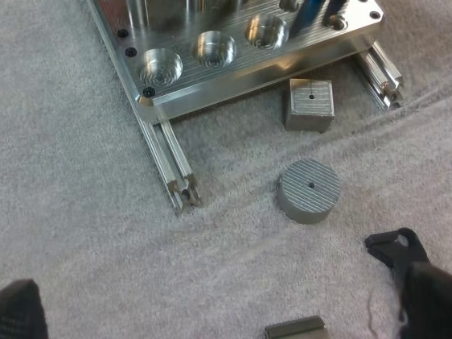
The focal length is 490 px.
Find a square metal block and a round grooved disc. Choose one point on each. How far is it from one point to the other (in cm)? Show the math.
Square metal block: at (310, 99), depth ≈ 44.7 cm
Round grooved disc: at (310, 189), depth ≈ 40.8 cm
Gap across the image ≈ 8.0 cm
Depth gap = 44.7 - 40.8 = 3.9 cm
Total distance = sqrt(gap across the image^2 + depth gap^2) = sqrt(8.0^2 + 3.9^2) = 8.9 cm
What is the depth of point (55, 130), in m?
0.459
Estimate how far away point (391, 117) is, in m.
0.472
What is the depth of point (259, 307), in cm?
39.1
